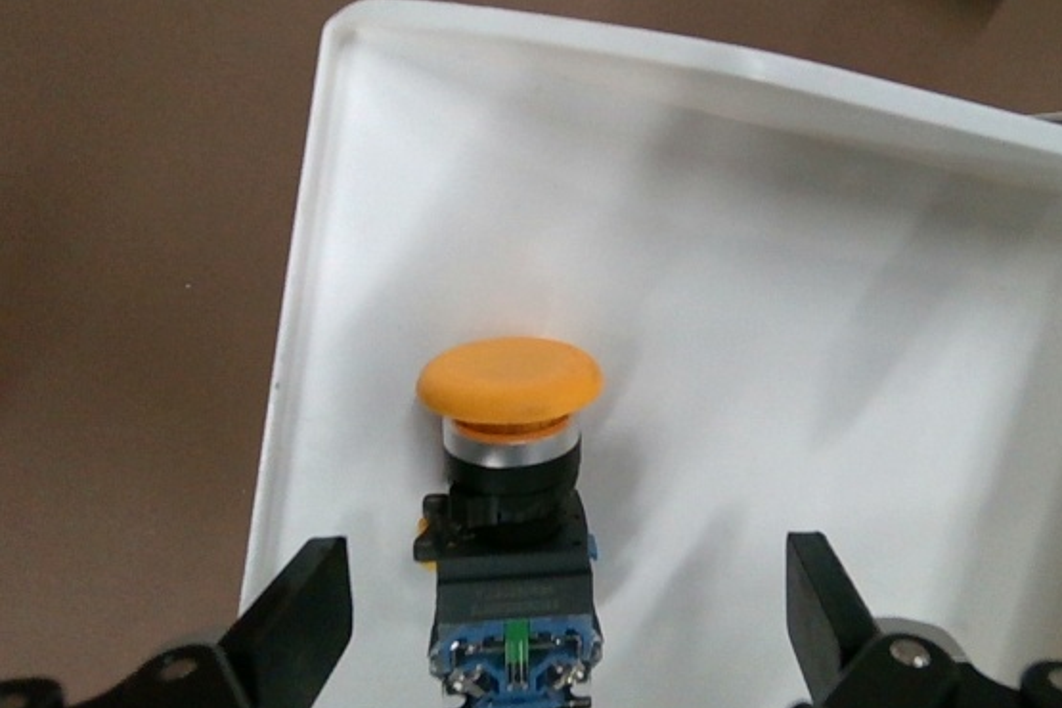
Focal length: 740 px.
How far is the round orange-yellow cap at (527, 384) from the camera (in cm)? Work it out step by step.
Physical size ≈ 3.7 cm
Edge pixels: (418, 384), (601, 384)
Size in the image = 601 - 418 = 183 px
Distance = focal length × physical size / size in the image = 740 × 3.7 / 183 = 15.0 cm
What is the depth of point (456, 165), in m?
0.16
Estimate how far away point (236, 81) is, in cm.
34.6
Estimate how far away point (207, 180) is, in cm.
35.2
